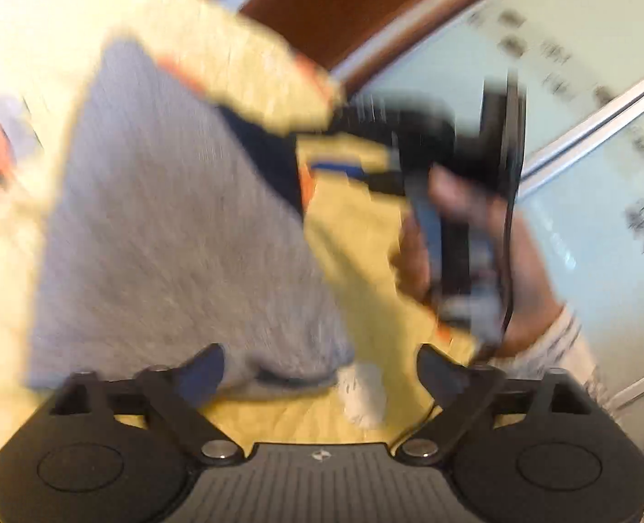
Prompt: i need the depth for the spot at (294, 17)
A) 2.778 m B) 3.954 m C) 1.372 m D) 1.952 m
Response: D

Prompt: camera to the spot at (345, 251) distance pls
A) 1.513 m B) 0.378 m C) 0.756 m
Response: B

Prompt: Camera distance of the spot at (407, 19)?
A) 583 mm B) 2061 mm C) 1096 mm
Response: B

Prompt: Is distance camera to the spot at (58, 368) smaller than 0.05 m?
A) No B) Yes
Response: A

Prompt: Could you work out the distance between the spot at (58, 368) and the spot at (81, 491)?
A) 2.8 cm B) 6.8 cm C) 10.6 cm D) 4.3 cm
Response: C

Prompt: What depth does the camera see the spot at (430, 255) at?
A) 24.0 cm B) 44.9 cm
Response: A

